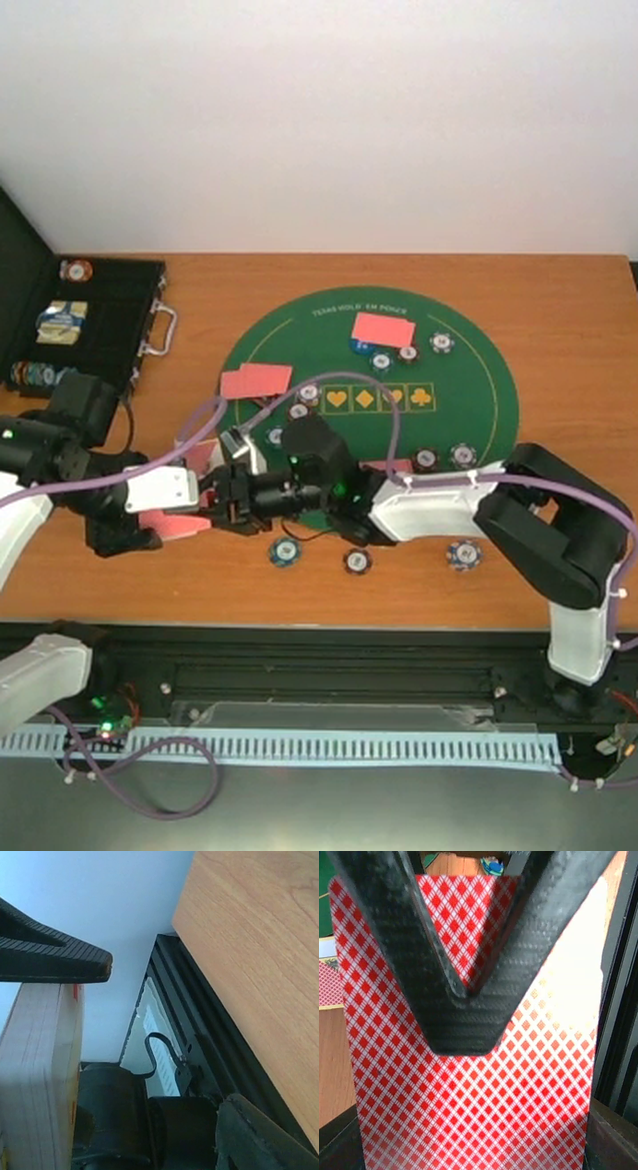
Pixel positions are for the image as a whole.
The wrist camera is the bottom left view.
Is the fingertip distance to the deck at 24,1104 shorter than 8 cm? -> yes
